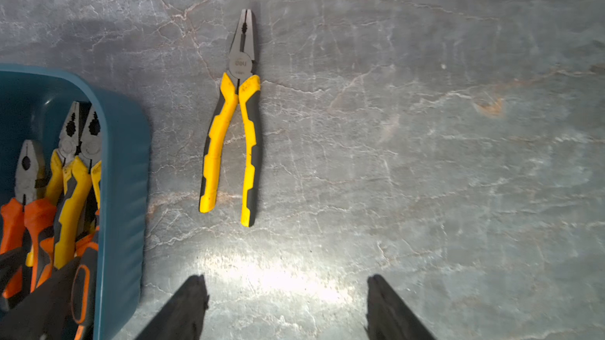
Where does the teal storage box located at 8,102 sit laterally compared with the fingertips?
[A] 10.3 inches left
[B] 10.3 inches right
A
How deep is the teal storage box located at 8,102 relative to the fingertips, in the gripper's pointing direction?
[A] 6.8 inches
[B] 3.5 inches
A
What vertical correction in the tool frame aligns the tool tip with the teal storage box located at 8,102?
0.4 inches up
